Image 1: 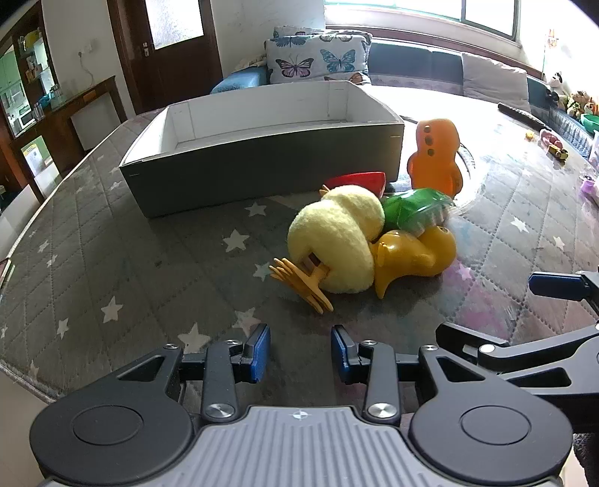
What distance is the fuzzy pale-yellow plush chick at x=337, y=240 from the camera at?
16.4cm
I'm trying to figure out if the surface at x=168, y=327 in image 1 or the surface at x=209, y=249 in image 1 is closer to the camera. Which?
the surface at x=168, y=327 in image 1
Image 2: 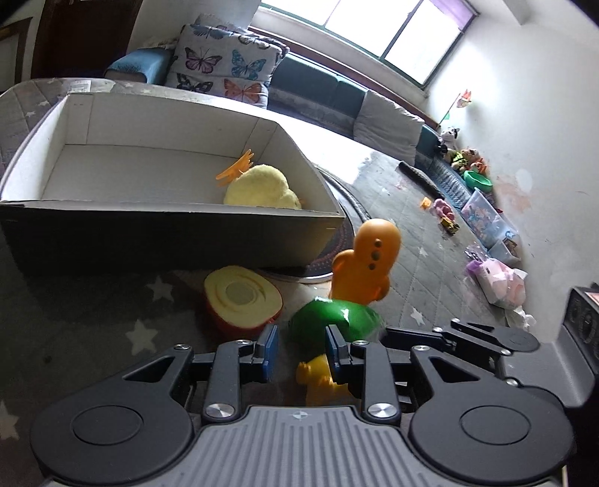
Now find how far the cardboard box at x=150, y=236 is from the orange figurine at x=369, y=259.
16.6cm
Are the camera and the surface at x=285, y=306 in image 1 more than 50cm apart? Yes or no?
no
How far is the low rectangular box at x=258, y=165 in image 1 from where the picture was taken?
24.3cm
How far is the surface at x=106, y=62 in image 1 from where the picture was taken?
143.1cm
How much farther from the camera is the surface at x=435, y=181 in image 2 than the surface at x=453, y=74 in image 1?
72.9cm
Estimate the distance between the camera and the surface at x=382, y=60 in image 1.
144.9cm
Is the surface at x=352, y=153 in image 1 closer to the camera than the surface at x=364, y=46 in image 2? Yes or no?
yes
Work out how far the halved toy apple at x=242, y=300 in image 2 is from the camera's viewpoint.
19.1cm
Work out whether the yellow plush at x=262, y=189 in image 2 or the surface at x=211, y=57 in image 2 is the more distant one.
the surface at x=211, y=57 in image 2
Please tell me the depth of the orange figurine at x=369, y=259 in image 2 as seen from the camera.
22.2cm
